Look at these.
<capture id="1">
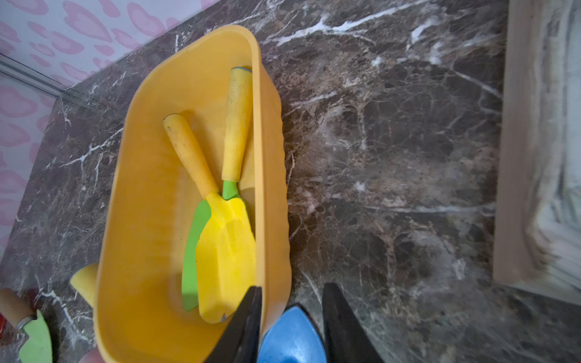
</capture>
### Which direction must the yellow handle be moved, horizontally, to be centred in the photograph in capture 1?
Right.

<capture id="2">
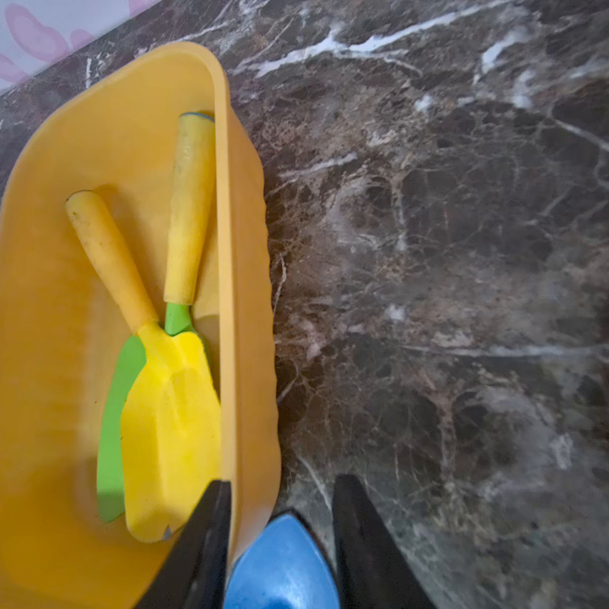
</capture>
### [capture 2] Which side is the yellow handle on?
Left.

